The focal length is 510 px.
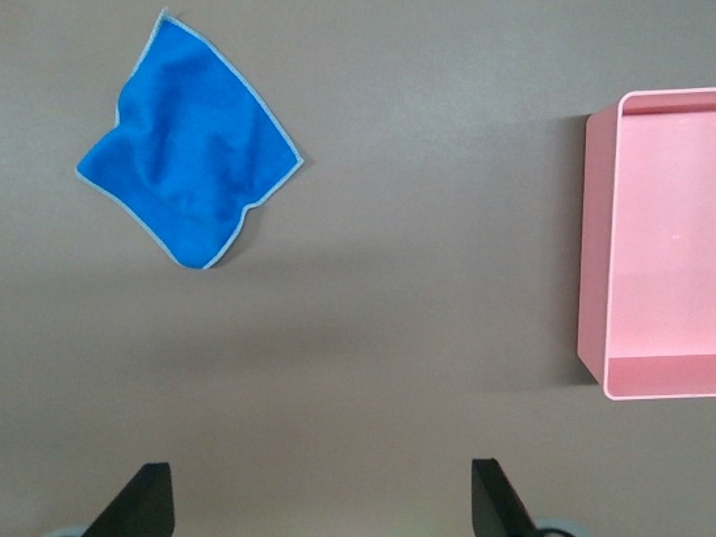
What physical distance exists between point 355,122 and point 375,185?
0.076 m

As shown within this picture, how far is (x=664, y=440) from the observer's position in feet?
2.162

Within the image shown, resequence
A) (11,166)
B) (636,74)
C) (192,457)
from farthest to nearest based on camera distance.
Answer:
(192,457) > (11,166) > (636,74)

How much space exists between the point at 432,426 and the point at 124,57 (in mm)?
591

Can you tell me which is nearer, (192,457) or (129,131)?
(129,131)

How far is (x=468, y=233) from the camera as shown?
2.029ft

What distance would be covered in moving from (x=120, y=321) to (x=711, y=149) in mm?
750

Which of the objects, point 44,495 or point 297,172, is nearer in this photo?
point 297,172

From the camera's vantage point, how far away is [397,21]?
0.577 meters

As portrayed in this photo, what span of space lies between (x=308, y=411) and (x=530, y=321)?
1.014 feet

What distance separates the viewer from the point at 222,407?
2.196 ft

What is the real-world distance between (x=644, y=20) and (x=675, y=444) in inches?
20.74

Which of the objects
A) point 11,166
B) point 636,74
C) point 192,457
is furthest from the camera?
point 192,457

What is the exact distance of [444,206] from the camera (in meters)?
0.613

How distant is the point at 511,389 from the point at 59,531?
669 mm

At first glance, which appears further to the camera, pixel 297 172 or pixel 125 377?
pixel 125 377

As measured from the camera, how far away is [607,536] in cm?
68.7

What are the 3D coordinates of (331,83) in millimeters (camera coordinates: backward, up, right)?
(-592, 214, -30)

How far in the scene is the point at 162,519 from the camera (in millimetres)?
140

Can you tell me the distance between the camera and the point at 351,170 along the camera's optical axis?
60.9 centimetres

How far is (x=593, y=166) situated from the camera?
0.568 metres

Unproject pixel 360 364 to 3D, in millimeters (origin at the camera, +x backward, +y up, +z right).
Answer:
(-653, -124, 3)

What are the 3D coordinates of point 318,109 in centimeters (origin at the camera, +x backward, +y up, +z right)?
(-59.8, 18.5, -4.6)
